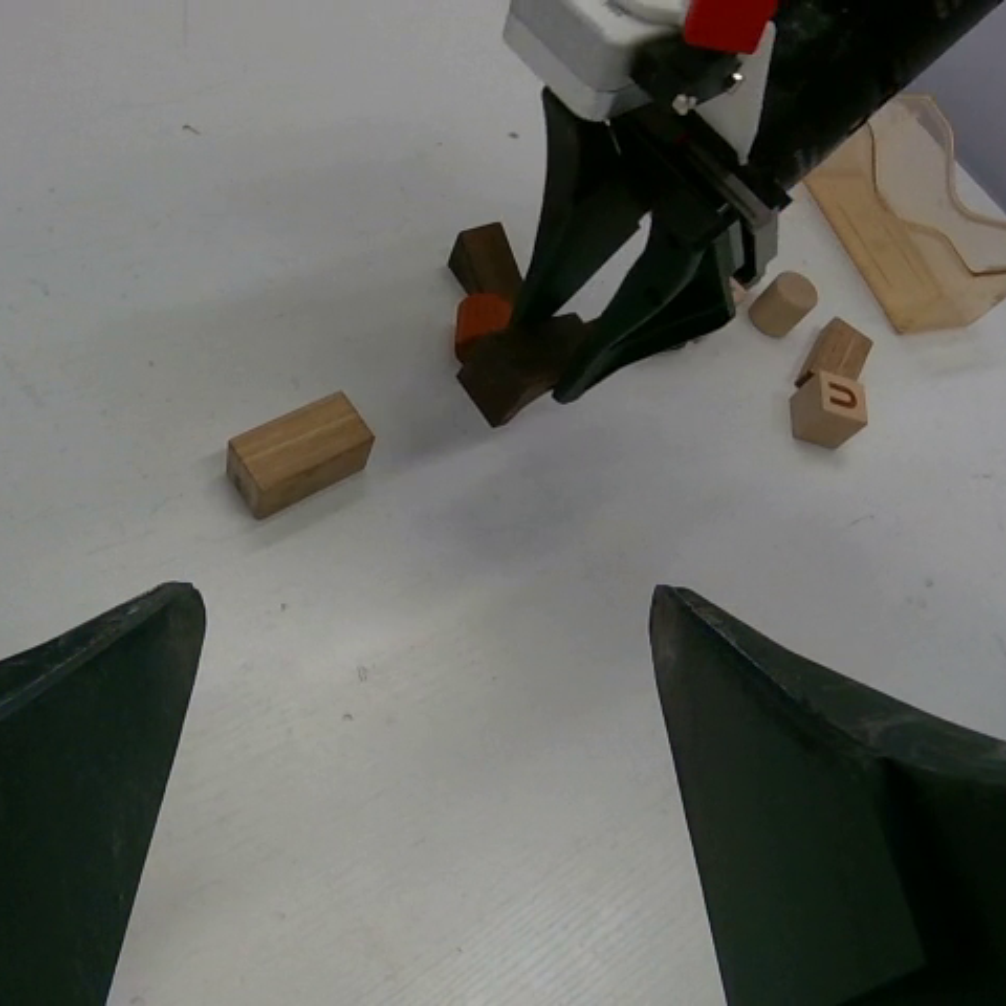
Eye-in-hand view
the dark brown block at (483, 263) depth from viewpoint ... 45.8 centimeters
the tan block at (311, 449) width across ... 3.7 centimeters
the tan block at (311, 449) depth estimate ... 36.5 centimeters
